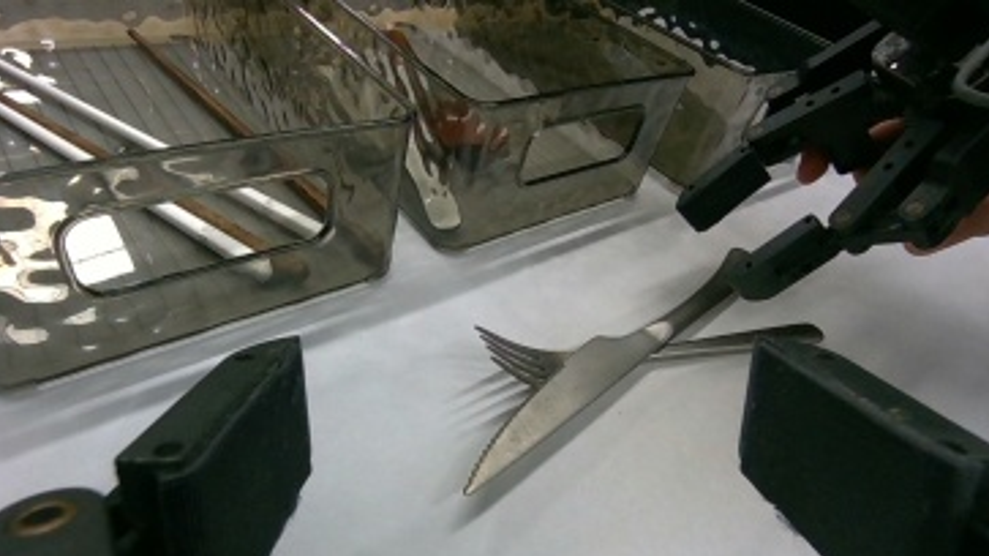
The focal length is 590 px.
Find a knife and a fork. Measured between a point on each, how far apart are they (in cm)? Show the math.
Knife: at (608, 355), depth ≈ 24.2 cm
Fork: at (524, 361), depth ≈ 23.9 cm
Difference in the image plane ≈ 3.5 cm
Depth difference = 24.2 - 23.9 = 0.3 cm
Total distance = √(difference in the image plane² + depth difference²) = √(3.5² + 0.3²) = 3.5 cm
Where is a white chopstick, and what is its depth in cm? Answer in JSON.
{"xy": [292, 219], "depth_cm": 26.2}
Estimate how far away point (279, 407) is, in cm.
8.5
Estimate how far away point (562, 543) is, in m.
0.191
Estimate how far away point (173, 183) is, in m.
0.171
